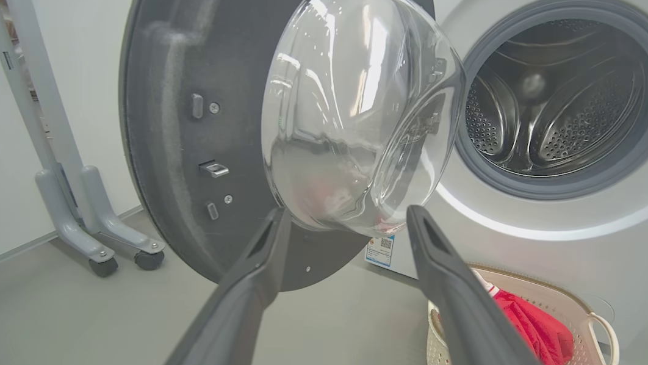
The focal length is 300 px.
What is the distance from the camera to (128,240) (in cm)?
68.8

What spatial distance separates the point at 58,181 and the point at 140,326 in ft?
1.30

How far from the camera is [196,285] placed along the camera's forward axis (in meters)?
0.63

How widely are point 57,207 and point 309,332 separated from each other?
0.63m

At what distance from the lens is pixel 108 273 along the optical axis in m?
0.63

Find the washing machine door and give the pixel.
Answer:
(196, 102)

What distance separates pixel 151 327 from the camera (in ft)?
1.80

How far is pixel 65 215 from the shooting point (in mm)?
708

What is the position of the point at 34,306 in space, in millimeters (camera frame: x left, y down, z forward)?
(514, 220, 550)

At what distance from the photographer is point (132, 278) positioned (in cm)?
62.8

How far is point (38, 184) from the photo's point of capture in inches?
26.18

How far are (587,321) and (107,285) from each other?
84.5cm

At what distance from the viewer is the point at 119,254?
67.3 centimetres

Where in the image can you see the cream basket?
(598, 327)

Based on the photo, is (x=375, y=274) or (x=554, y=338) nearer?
(x=554, y=338)

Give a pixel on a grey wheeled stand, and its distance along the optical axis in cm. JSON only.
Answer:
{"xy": [93, 216], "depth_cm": 70.3}

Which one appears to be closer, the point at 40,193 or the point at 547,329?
the point at 547,329

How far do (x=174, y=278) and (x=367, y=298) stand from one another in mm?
398

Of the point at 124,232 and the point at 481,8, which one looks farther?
the point at 124,232

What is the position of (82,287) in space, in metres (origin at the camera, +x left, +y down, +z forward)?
(0.458, 0.199, 0.595)
